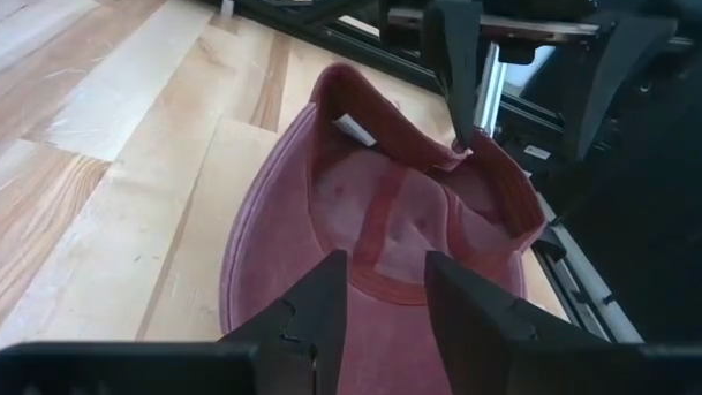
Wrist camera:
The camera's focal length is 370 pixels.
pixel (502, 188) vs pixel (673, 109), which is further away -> Pixel (673, 109)
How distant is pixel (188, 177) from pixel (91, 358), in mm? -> Approx. 204mm
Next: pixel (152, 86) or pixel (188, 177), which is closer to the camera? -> Pixel (188, 177)
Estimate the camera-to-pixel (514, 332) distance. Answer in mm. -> Approx. 61mm
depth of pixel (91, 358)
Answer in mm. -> Approx. 35mm
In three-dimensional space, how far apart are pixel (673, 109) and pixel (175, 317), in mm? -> Approx. 2279mm
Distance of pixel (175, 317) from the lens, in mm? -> Approx. 162mm
